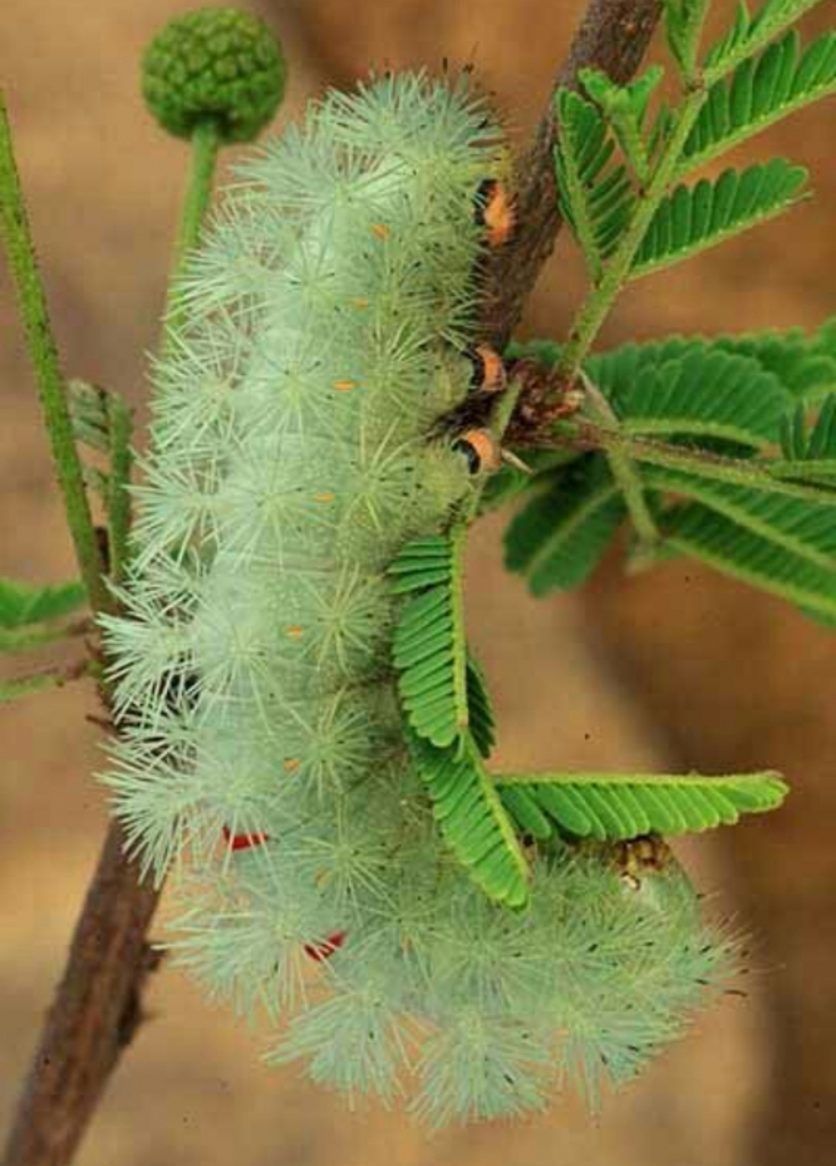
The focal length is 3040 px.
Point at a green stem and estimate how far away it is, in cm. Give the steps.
Location: (628, 247)
Edges: (561, 382), (701, 88)
Span in pixels = √((701 − 561)² + (382 − 88)²) = 326 px
Real span ≈ 1.9 cm
Distance from the camera = focal length × real span ÷ span in pixels = 3040 × 1.9 ÷ 326 = 17.7 cm
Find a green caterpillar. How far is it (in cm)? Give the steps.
Location: (368, 654)
Edges: (273, 148), (464, 1116)
Span in pixels = √((464 − 273)² + (1116 − 148)²) = 987 px
Real span ≈ 5.9 cm
Distance from the camera = focal length × real span ÷ span in pixels = 3040 × 5.9 ÷ 987 = 18.2 cm
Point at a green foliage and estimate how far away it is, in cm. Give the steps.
Location: (634, 803)
Edges: (505, 805), (783, 797)
Span in pixels = √((783 − 505)² + (805 − 797)²) = 278 px
Real span ≈ 1.5 cm
Distance from the camera = focal length × real span ÷ span in pixels = 3040 × 1.5 ÷ 278 = 16.4 cm
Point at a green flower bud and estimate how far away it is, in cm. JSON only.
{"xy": [214, 74], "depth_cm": 20.8}
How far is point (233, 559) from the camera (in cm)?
18.1
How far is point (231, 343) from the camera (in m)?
0.185
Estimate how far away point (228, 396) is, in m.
0.183
